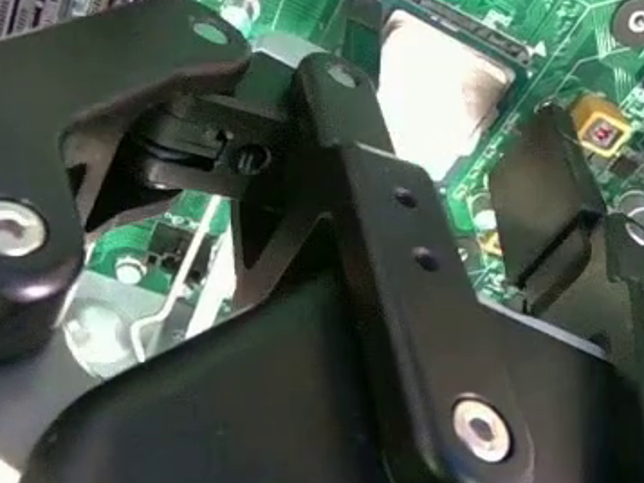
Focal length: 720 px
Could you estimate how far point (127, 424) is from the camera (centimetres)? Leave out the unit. 6.2
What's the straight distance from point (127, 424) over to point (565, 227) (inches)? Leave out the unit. 3.5
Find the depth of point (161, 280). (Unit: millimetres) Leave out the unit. 202
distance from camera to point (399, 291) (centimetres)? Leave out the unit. 7.7
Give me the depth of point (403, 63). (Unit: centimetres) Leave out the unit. 15.0
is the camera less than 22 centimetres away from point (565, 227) Yep
